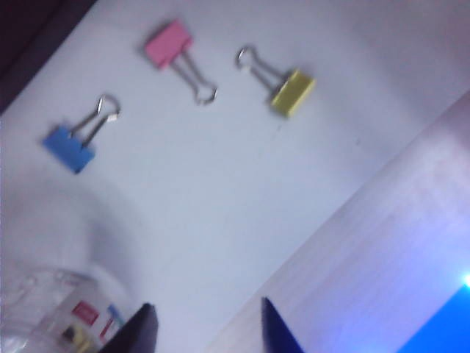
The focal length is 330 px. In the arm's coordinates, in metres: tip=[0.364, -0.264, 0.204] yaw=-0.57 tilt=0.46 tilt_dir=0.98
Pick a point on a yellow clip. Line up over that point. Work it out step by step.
Yellow clip: pixel (297, 86)
Spot straight below the gripper: (225, 225)
Offset right in the picture: about 0.043 m
Offset up in the picture: about 0.089 m
Picture right, in the arm's axes = (cos(yaw), sin(yaw)) = (cos(-0.57), sin(-0.57)) = (0.842, -0.540)
Picture up, in the arm's axes = (-sin(yaw), cos(yaw)) = (0.540, 0.842)
Move = offset right * picture right + offset up * picture up = 0.043 * (0.842, -0.540) + 0.089 * (0.540, 0.842) = (0.084, 0.052) m
New position = tip + move = (0.364, -0.264) + (0.084, 0.052) = (0.448, -0.212) m
Distance to move = sqrt(0.084^2 + 0.052^2) = 0.099 m
Already lined up (within 0.02 m)? 0.099 >= 0.02, so no
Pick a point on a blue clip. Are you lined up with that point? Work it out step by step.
Blue clip: pixel (72, 151)
Spot straight below the gripper: (225, 225)
Offset right in the picture: about -0.092 m
Offset up in the picture: about 0.047 m
Picture right, in the arm's axes = (cos(yaw), sin(yaw)) = (cos(-0.57), sin(-0.57)) = (0.842, -0.540)
Picture up, in the arm's axes = (-sin(yaw), cos(yaw)) = (0.540, 0.842)
Move = offset right * picture right + offset up * picture up = -0.092 * (0.842, -0.540) + 0.047 * (0.540, 0.842) = (-0.052, 0.089) m
New position = tip + move = (0.364, -0.264) + (-0.052, 0.089) = (0.312, -0.175) m
Distance to move = sqrt((-0.052)^2 + 0.089^2) = 0.103 m
Lined up (within 0.02 m)? 0.103 >= 0.02, so no
